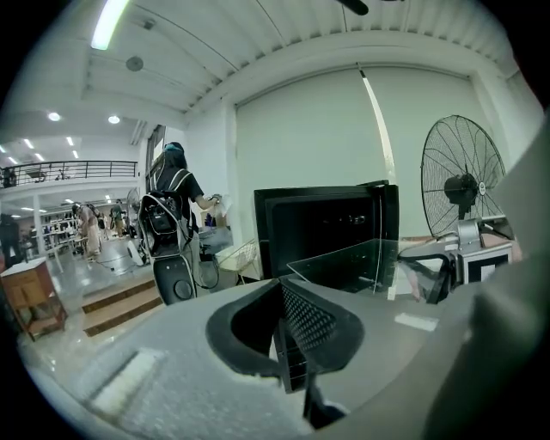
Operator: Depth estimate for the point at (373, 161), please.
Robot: Around 102 centimetres.
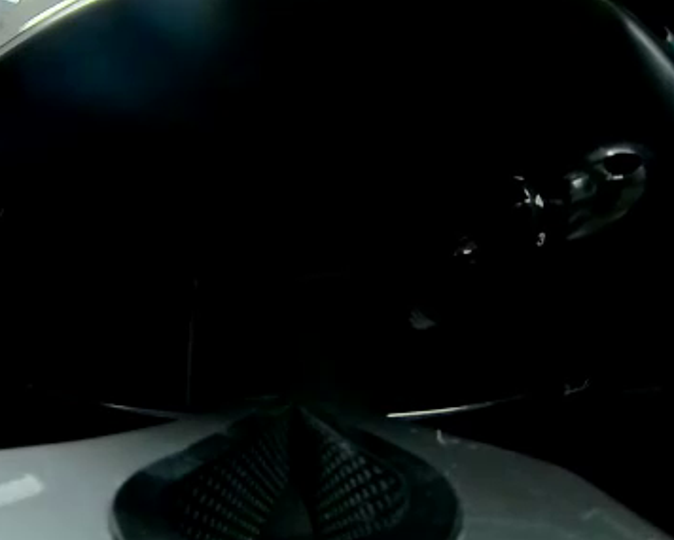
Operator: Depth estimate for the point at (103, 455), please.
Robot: Around 5 centimetres.
